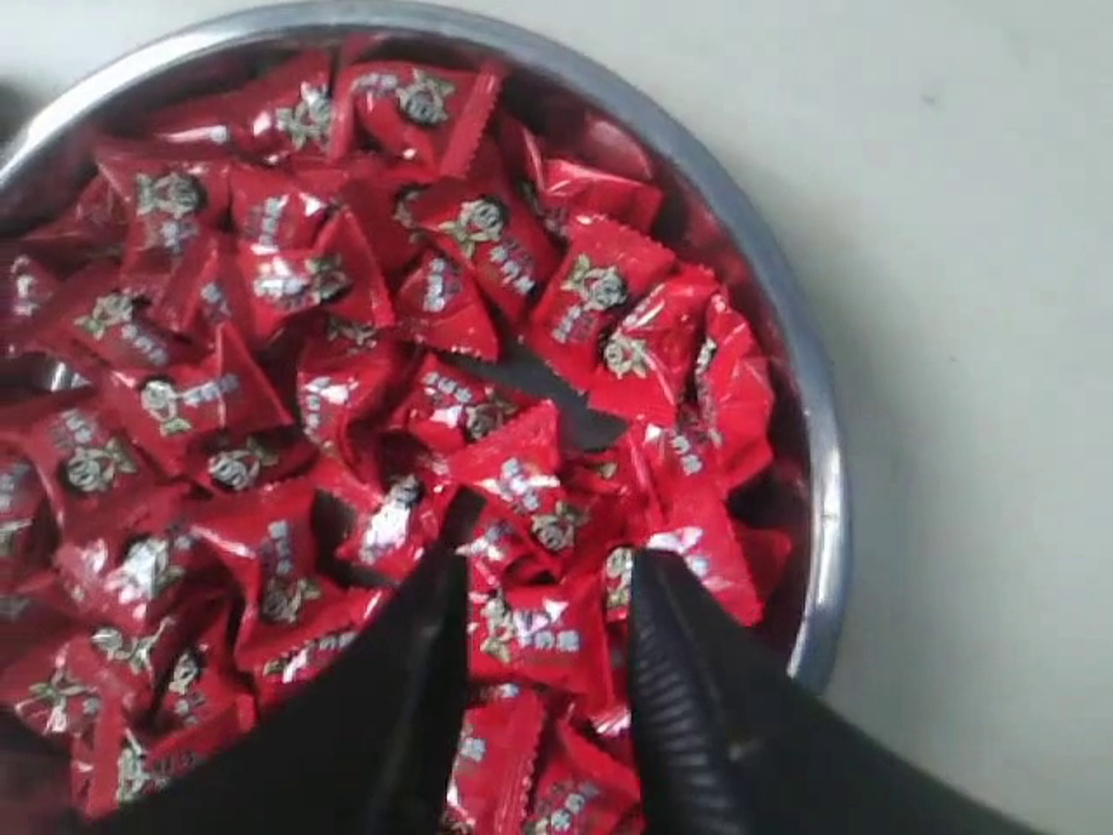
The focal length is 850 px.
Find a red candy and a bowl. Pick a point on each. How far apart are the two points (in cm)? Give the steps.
Red candy: at (613, 265), depth ≈ 20.7 cm
Bowl: at (708, 221), depth ≈ 19.4 cm
Offset across the image ≈ 2.2 cm
Depth offset = 20.7 - 19.4 = 1.3 cm
Total distance = √(offset across the image² + depth offset²) = √(2.2² + 1.3²) = 2.6 cm
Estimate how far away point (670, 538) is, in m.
0.20
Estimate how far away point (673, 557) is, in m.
0.11
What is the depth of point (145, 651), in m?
0.21
